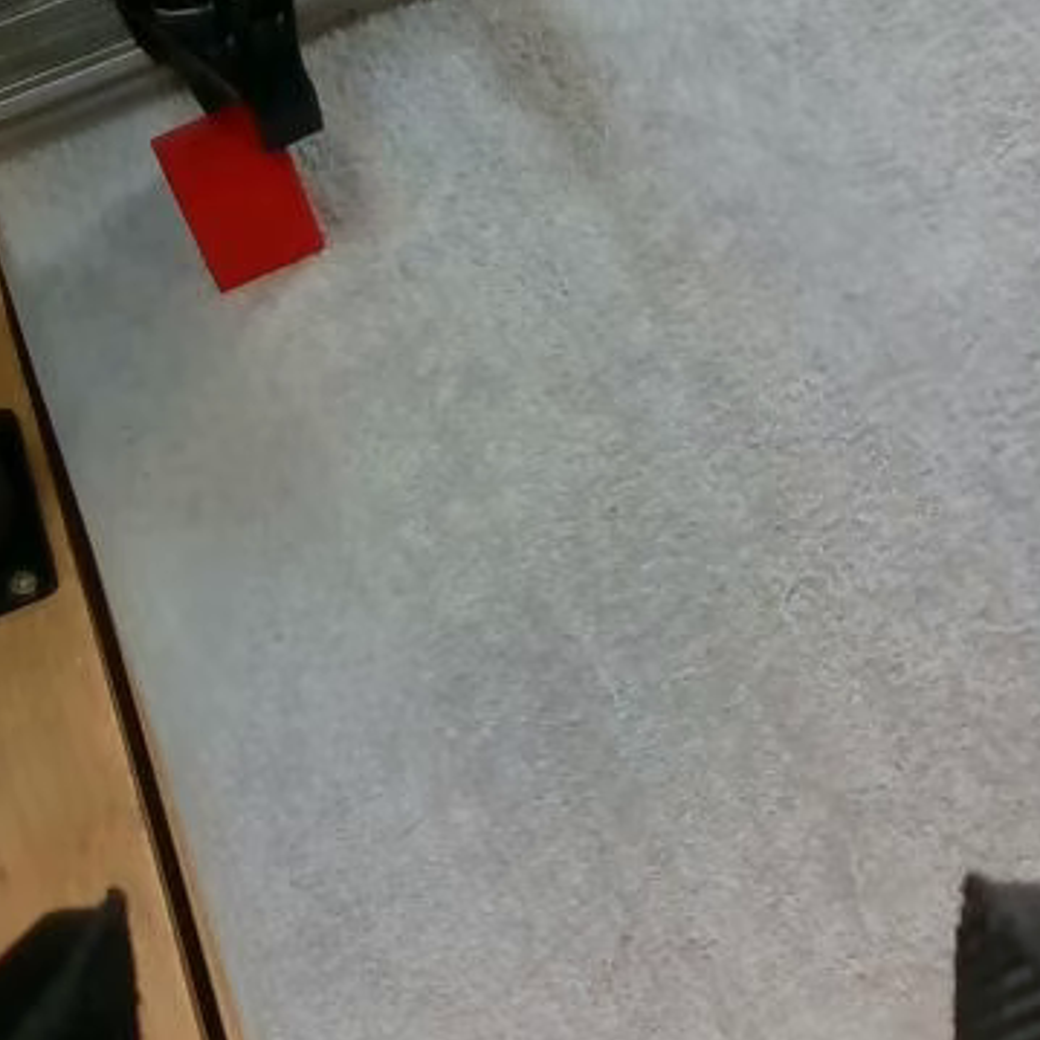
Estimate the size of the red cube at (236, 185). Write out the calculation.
Real span ≈ 5.6 cm
Edge pixels: (207, 117), (273, 272)
Apparent span = √((273 − 207)² + (272 − 117)²) = 168 px
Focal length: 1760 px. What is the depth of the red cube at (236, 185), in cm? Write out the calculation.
Distance = focal length × real span ÷ apparent span = 1760 × 5.6 ÷ 168 = 58.7 cm
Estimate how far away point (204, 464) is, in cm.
54.5
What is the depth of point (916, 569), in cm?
47.3
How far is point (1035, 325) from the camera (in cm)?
51.1
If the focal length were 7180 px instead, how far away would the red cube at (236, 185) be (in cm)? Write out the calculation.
Distance = focal length × real span ÷ apparent span = 7180 × 5.6 ÷ 168 = 239.3 cm
